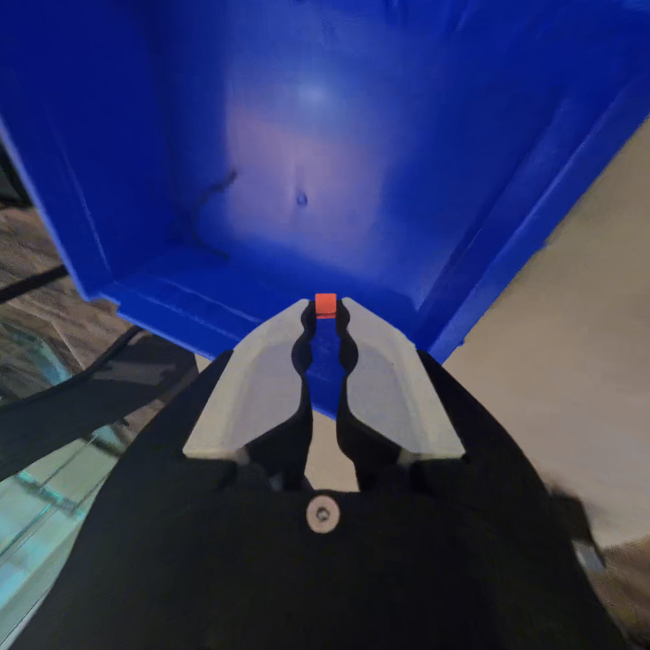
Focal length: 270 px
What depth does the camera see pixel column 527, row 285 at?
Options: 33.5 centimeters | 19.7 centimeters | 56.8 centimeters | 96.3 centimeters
19.7 centimeters
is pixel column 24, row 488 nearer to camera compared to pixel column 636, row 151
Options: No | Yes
No
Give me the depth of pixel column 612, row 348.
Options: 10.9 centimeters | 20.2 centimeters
20.2 centimeters
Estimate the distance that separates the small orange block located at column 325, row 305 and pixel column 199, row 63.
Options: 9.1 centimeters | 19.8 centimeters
19.8 centimeters
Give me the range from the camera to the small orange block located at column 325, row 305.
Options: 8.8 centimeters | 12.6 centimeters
12.6 centimeters
